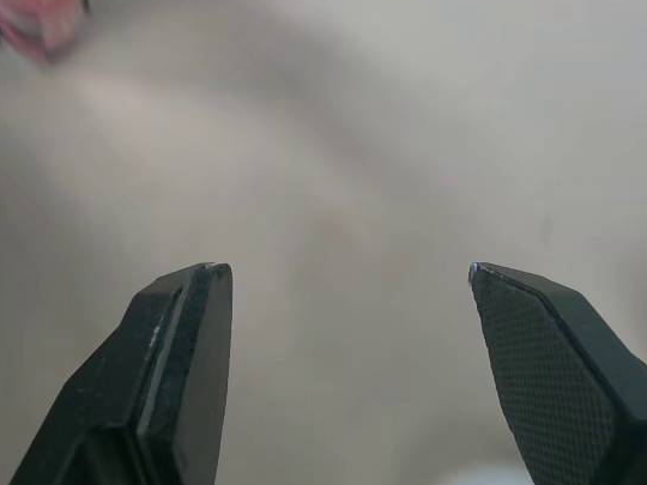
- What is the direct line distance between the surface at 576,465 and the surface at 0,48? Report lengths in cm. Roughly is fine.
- I get 34 cm.
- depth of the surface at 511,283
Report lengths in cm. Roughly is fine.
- Around 9 cm.
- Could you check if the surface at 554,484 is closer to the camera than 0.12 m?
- Yes.
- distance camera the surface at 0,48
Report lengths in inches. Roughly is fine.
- Its depth is about 11 in.
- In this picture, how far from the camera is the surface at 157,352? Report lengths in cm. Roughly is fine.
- I'd say 6 cm.
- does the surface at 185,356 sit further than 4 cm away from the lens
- Yes.
